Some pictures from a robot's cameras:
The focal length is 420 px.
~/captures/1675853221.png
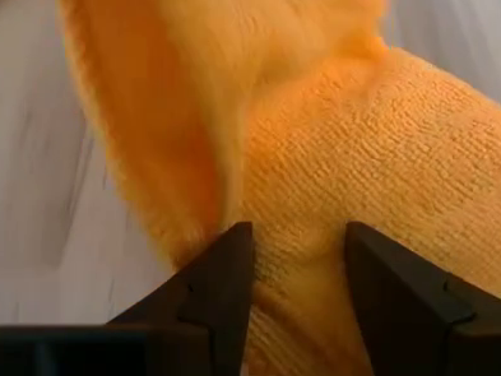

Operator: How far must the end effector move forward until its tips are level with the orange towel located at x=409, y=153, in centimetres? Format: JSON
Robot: {"answer_cm": 1.8}
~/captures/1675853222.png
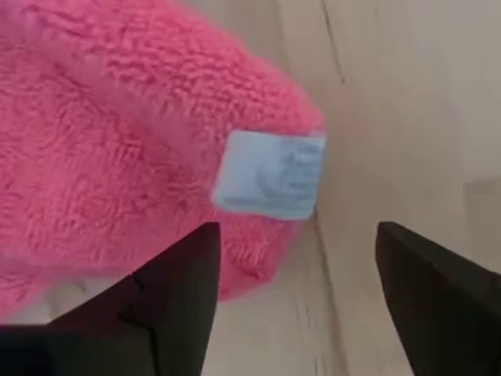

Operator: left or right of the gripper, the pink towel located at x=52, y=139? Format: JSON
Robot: {"answer": "left"}
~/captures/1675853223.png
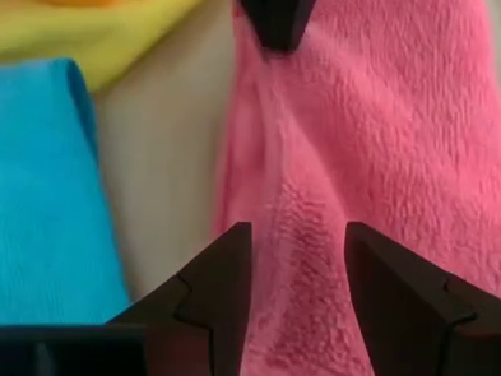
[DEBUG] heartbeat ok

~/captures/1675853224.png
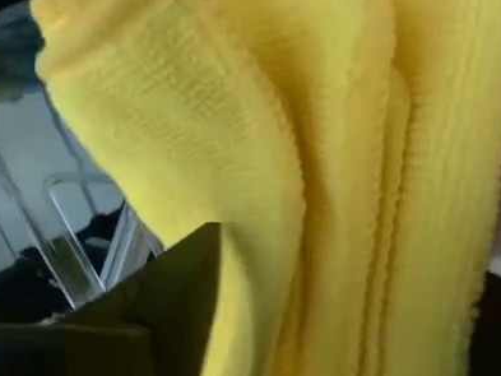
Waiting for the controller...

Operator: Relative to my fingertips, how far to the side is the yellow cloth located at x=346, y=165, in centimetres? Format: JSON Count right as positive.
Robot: {"right_cm": 0.5}
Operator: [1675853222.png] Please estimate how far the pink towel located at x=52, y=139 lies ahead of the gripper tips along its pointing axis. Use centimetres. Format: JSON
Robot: {"answer_cm": 0.8}
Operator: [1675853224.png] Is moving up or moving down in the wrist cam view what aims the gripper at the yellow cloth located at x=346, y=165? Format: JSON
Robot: {"answer": "up"}
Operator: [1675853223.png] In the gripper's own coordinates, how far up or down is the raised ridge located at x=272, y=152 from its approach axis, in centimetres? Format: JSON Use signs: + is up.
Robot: {"up_cm": 1.5}
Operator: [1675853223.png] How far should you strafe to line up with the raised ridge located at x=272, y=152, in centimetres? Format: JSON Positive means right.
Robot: {"right_cm": -0.9}
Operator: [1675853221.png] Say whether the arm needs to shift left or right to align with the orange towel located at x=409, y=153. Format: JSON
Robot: {"answer": "right"}
